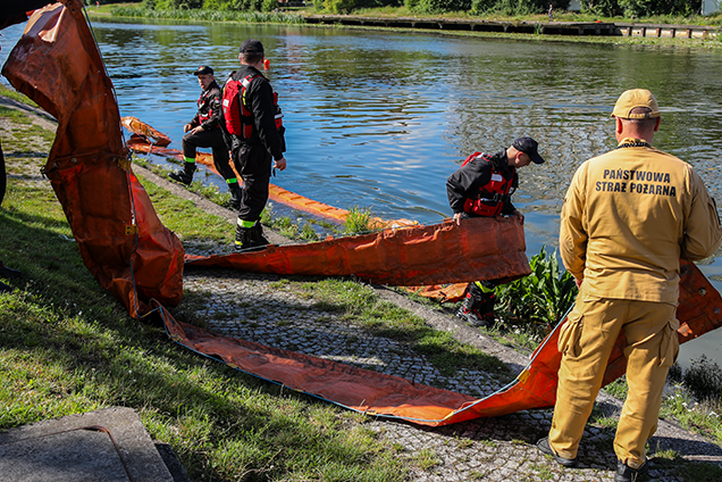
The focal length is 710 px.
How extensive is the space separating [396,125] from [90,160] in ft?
50.9

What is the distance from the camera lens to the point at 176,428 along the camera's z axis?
3.69 meters

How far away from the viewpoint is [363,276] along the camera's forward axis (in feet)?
23.5

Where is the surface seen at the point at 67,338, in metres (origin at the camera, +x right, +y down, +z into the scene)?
(-1.77, 0.58, 4.37)

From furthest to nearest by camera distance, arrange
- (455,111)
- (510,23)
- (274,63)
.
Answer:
1. (510,23)
2. (274,63)
3. (455,111)

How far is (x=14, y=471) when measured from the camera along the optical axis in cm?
288

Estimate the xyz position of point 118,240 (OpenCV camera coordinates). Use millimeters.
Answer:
(-1798, -7, 5343)

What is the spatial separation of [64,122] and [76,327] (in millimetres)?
1451

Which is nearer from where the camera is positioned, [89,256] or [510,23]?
[89,256]

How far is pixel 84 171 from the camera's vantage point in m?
5.18

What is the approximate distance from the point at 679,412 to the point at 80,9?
5.07 m

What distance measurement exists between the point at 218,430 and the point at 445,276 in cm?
344

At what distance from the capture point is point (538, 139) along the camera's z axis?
18090 millimetres

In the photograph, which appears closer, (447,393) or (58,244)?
(447,393)

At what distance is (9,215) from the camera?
7.56m

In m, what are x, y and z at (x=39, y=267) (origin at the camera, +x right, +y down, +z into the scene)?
(-2.54, 0.21, 5.71)

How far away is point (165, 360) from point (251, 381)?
0.56 metres

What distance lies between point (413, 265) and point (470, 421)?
2584 mm

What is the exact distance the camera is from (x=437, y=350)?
5612 mm

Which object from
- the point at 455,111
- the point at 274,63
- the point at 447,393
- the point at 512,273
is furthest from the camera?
the point at 274,63

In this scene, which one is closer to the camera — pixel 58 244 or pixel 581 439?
pixel 581 439

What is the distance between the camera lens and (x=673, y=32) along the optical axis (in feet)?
179

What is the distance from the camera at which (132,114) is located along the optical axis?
21.2 m
